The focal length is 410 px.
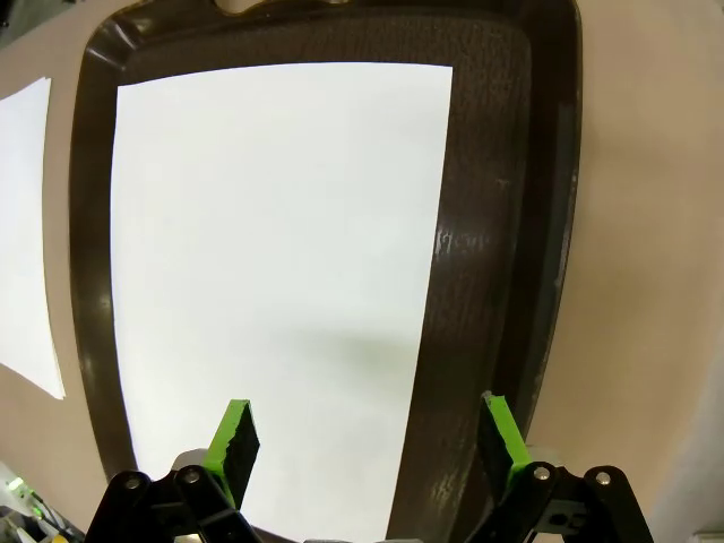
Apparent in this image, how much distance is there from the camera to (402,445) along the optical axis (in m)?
0.21

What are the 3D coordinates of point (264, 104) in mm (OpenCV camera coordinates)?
(-53, -92, 193)

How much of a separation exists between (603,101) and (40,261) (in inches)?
16.40

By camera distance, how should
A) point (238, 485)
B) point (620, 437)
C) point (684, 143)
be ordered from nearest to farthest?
point (238, 485) < point (684, 143) < point (620, 437)

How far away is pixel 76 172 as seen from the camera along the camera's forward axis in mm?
211

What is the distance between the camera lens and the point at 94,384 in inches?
9.75

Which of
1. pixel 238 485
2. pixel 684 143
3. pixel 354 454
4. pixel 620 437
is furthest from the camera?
pixel 354 454

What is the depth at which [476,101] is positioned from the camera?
0.17 m

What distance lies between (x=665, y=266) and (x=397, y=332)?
0.445 feet

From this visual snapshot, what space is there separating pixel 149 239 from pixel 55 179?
130 mm

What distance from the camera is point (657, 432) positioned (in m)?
0.17

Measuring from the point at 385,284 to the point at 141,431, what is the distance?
226mm

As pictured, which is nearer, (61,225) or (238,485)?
(238,485)

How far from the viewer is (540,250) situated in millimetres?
167

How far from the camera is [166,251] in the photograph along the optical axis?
22.6 cm

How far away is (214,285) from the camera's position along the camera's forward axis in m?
0.22

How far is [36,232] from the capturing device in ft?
0.89

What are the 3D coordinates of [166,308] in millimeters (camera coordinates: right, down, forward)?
(-125, 16, 234)

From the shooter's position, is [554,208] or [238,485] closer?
[238,485]

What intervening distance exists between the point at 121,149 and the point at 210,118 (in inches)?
2.98

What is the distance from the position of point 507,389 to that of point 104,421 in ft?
0.93

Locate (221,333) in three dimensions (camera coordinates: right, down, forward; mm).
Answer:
(-85, 29, 226)

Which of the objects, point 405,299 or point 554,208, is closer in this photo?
point 554,208
